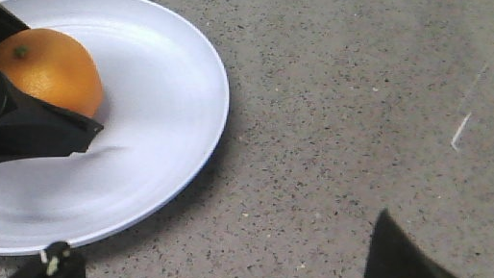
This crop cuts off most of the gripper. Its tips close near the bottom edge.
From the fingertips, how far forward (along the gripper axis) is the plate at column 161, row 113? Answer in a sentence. That'd be 21.4 centimetres.
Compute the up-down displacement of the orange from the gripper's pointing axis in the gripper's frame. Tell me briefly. 1.8 centimetres up in the wrist view.
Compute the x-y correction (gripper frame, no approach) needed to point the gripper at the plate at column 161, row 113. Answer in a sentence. Move the gripper 4.0 centimetres left and 2.6 centimetres down.
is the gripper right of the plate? Yes.
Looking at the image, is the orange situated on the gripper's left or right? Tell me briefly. Hmm, left.
